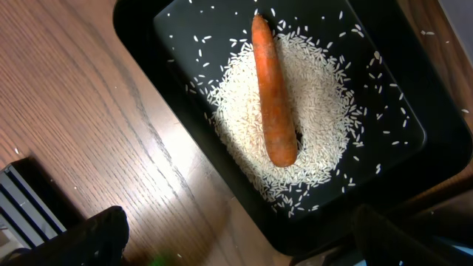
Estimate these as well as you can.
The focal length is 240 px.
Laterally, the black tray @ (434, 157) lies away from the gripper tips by eighteen centimetres right.
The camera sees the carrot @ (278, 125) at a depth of twenty-one centimetres.
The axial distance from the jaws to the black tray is eleven centimetres.
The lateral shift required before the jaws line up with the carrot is three centimetres right.
